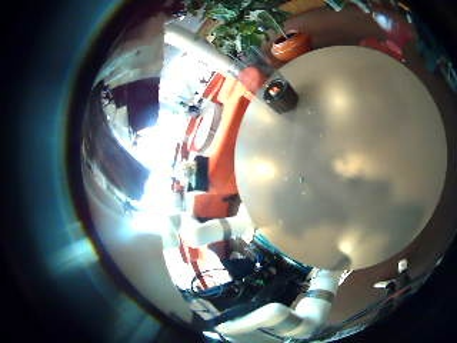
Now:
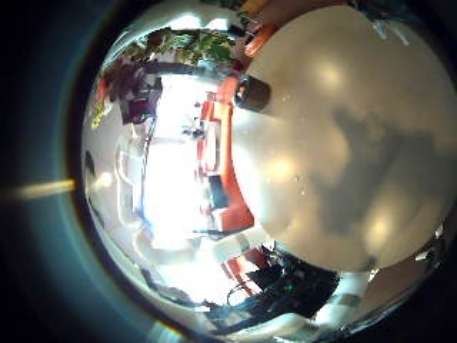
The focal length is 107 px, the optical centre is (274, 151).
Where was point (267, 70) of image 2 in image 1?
[300, 81]
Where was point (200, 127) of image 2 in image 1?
[197, 104]
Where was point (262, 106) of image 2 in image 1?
[285, 110]
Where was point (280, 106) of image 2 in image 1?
[303, 116]
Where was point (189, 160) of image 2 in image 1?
[175, 132]
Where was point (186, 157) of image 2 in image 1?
[174, 129]
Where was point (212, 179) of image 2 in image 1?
[200, 159]
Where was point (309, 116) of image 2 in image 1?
[326, 134]
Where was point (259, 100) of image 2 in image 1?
[286, 104]
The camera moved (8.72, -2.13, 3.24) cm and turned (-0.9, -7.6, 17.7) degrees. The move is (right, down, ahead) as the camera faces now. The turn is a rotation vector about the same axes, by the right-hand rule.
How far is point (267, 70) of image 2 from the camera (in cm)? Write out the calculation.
In image 1: (300, 81)
Lens distortion: too large to triangulate
Depth ≈ 35.5 cm
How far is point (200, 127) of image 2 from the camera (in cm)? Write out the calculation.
In image 1: (197, 104)
Lens distortion: too large to triangulate
Depth ≈ 431.5 cm
